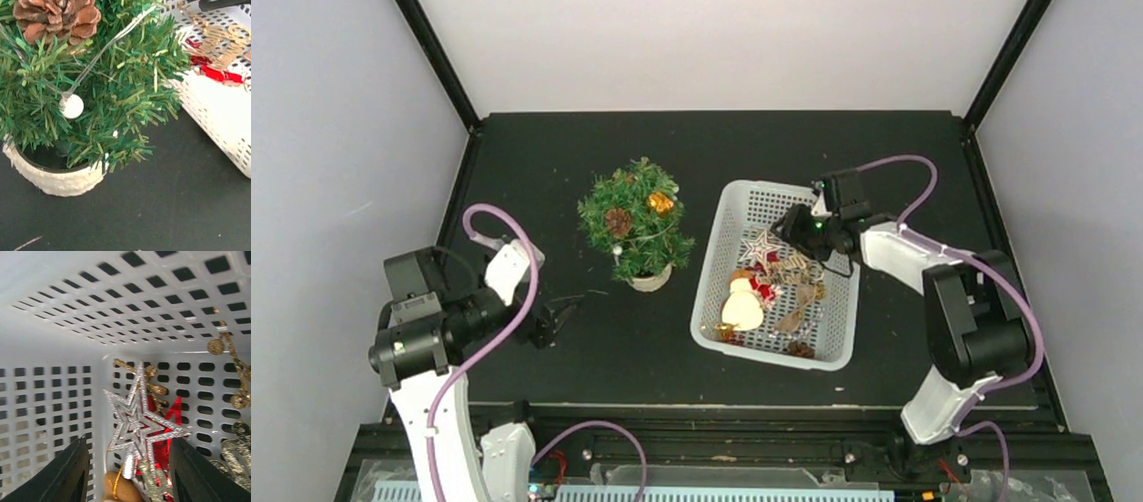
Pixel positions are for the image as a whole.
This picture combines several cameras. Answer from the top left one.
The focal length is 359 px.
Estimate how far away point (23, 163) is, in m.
0.330
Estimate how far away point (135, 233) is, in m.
0.359
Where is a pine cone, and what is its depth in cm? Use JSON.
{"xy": [56, 5], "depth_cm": 17.4}
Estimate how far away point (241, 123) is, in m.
0.334
